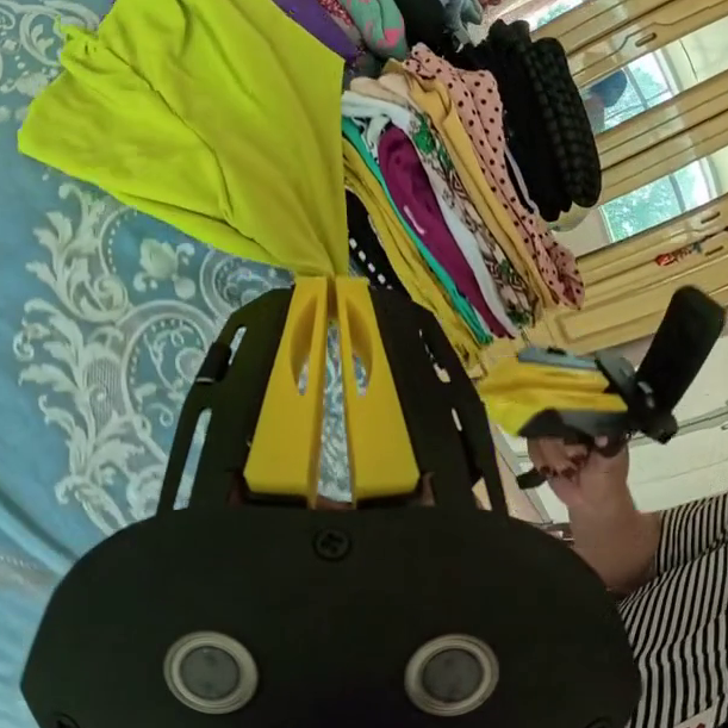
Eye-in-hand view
the surface at 99,358 depth from viewpoint = 203 millimeters
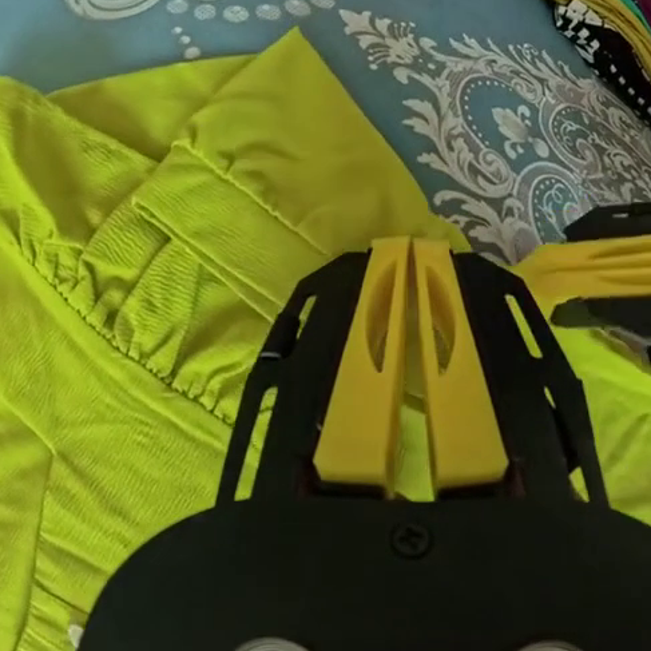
the surface at 124,493 depth from viewpoint = 173 millimeters
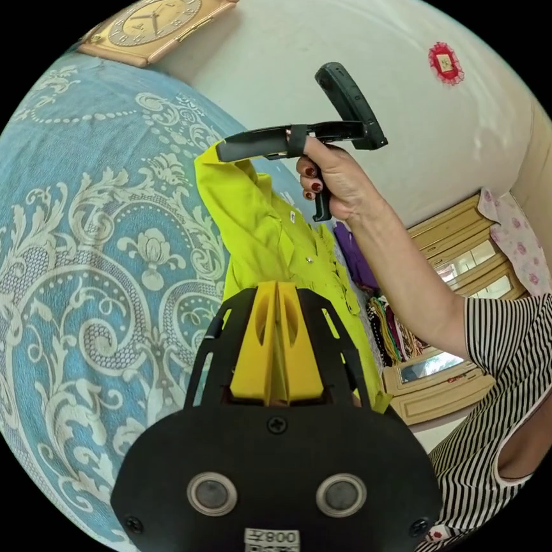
the surface at 398,163 depth from viewpoint = 902 millimeters
